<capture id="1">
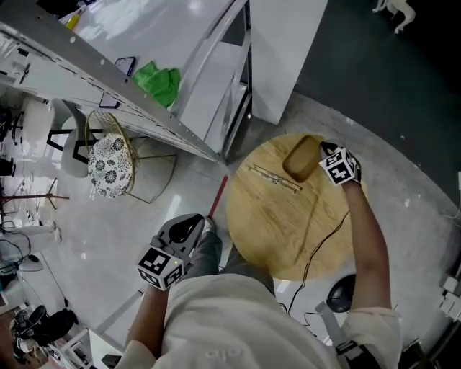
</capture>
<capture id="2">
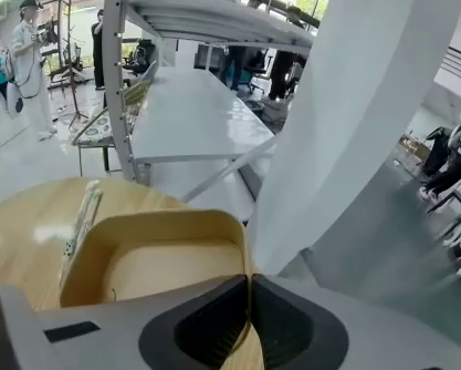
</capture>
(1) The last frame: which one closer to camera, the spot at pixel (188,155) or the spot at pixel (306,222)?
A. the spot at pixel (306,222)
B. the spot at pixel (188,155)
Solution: A
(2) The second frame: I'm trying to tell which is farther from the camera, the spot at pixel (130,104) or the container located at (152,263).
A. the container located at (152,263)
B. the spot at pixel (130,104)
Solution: B
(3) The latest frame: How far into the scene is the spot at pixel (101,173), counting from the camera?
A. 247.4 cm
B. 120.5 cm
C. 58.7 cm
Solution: B
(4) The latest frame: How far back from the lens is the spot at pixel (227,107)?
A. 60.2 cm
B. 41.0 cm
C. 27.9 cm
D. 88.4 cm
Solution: D
